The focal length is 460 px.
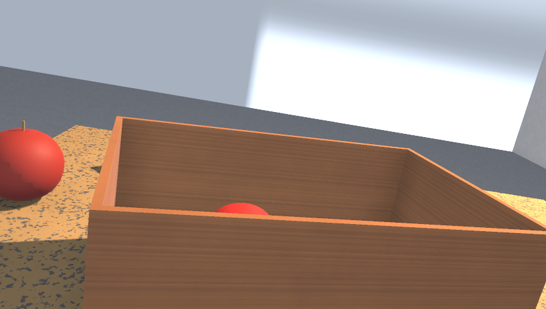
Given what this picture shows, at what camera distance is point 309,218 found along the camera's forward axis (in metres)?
0.26

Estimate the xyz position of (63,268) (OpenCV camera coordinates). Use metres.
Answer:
(-0.174, 0.094, 0.380)

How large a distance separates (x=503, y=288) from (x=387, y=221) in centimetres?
20.1

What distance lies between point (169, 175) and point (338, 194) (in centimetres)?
17.6

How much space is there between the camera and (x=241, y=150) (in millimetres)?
441

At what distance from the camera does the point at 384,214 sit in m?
0.51

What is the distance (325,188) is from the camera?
477 millimetres

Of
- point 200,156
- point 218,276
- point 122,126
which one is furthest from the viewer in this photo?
point 200,156

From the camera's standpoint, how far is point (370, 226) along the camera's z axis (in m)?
0.27

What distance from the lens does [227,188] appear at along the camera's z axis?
0.45 m

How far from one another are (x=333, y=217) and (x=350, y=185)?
0.04 m

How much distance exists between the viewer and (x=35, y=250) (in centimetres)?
39.8

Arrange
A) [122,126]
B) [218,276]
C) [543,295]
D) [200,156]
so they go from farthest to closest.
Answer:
1. [543,295]
2. [200,156]
3. [122,126]
4. [218,276]

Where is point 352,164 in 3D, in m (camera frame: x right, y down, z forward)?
(0.083, 0.010, 0.476)

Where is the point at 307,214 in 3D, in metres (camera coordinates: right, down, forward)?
(0.036, 0.063, 0.481)

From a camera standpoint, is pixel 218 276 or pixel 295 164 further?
pixel 295 164

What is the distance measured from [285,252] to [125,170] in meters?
0.22

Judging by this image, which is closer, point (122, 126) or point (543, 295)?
point (122, 126)

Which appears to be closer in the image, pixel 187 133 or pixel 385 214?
pixel 187 133

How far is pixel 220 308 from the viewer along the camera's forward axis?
26.0cm

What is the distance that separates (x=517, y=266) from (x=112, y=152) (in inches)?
11.19

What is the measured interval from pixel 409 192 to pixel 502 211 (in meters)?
0.13

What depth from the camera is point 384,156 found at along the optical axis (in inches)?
19.01
